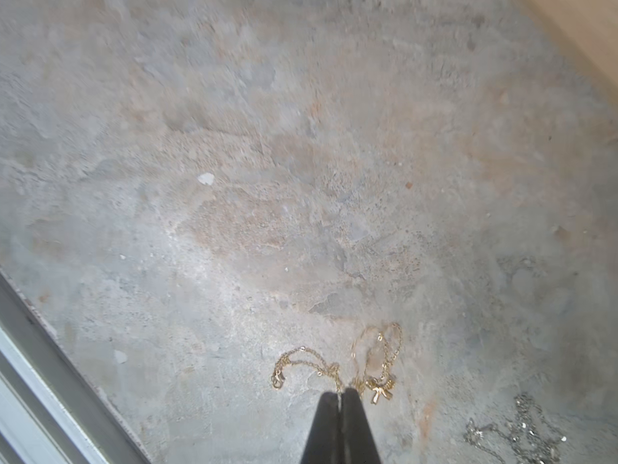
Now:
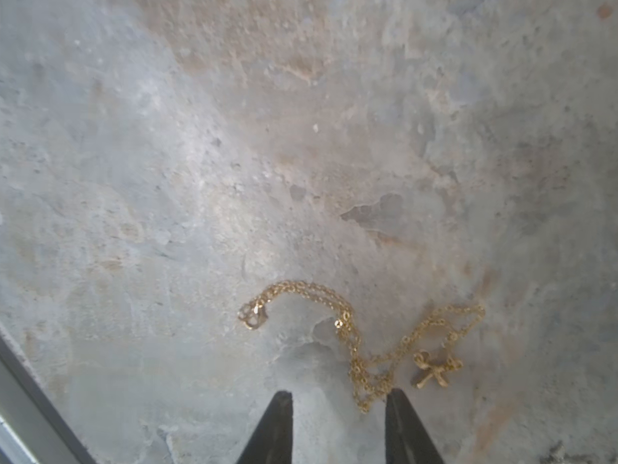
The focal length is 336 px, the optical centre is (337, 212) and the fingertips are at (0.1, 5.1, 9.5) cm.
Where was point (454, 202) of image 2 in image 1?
[365, 289]
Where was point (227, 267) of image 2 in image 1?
[253, 355]
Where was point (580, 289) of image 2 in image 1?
[447, 321]
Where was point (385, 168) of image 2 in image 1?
[326, 280]
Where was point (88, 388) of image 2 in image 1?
[179, 455]
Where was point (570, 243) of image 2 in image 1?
[432, 297]
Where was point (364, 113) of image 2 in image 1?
[309, 256]
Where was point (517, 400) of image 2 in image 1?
[435, 397]
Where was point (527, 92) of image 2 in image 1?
[385, 228]
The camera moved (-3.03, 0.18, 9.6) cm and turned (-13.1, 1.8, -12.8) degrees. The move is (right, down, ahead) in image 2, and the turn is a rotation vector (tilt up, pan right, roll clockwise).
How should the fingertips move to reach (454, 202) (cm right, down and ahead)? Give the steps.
In image 1: (365, 289)
Lens distortion: small
Corrected for the turn = (365, 289) rotated by (13.1, -1.8, 12.8) degrees = (345, 214)
Parallax in x = 345 − 454 = -109 px
Pixels from centre = 345 − 337 = 8 px
Depth = (focal length × move right − pixels from centre × move ahead) / parallax = (336 × (-3.03) − 8 × 9.6) / (-109) = (-1018.08 − 76.8) / (-109) = -1094.88 / (-109) = 10.0 cm
Right of the camera = (x − centre x) × depth / focal length = (454 − 337) × 10.0 / 336 = 3.5 cm
Down from the camera = (y − centre y) × depth / focal length = (202 − 212) × 10.0 / 336 = -0.3 cm
Offset = (right, down, depth) − fingertips = (3.5, -0.3, 10.0) − (0.1, 5.1, 9.5) = (3.4, -5.4, 0.5) cm
Between the fingers? no
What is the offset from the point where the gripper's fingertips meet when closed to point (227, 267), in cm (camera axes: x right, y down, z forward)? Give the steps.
In image 1: (253, 355)
Lens distortion: small, but non-square pixels can throw off triangulation
Estimated depth ≈ 11.1 cm
Right of the camera = (x − centre x) × depth / focal length = (227 − 337) × 11.1 / 336 = -3.6 cm
Down from the camera = (y − centre y) × depth / focal length = (267 − 212) × 11.1 / 336 = 1.8 cm
Offset = (right, down, depth) − fingertips = (-3.6, 1.8, 11.1) − (0.1, 5.1, 9.5) = (-3.7, -3.3, 1.6) cm
Between the fingers? no
